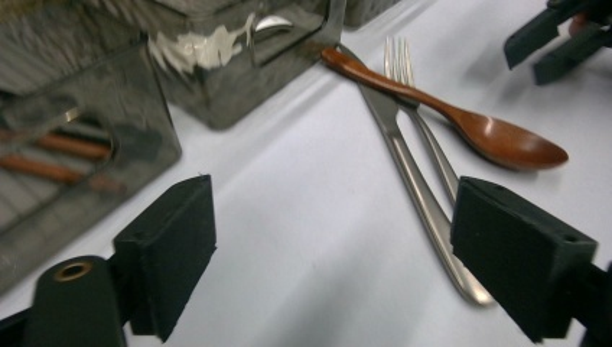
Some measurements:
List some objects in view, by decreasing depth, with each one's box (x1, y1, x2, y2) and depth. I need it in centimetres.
1. silver metal fork: [384, 38, 459, 205]; 27.3 cm
2. silver metal knife: [358, 84, 495, 307]; 22.7 cm
3. brown wooden spoon: [322, 48, 569, 171]; 20.2 cm
4. gray transparent plastic bin: [87, 0, 345, 129]; 17.1 cm
5. gray transparent plastic bin: [0, 1, 180, 292]; 12.9 cm

